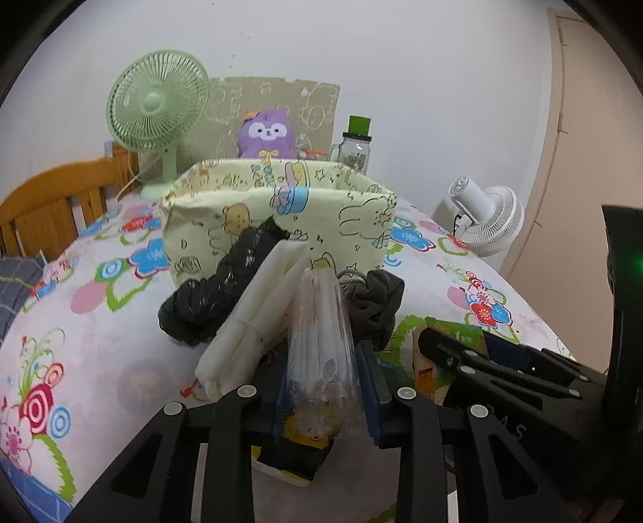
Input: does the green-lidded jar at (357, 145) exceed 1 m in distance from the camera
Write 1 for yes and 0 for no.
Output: 0
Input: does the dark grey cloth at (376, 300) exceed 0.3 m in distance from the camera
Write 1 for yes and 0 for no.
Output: 0
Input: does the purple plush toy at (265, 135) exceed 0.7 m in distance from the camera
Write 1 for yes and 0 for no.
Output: 0
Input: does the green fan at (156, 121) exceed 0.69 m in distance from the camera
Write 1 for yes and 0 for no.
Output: 0
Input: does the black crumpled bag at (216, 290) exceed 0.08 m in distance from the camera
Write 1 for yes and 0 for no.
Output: 1
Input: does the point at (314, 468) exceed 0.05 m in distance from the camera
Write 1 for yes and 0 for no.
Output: 1
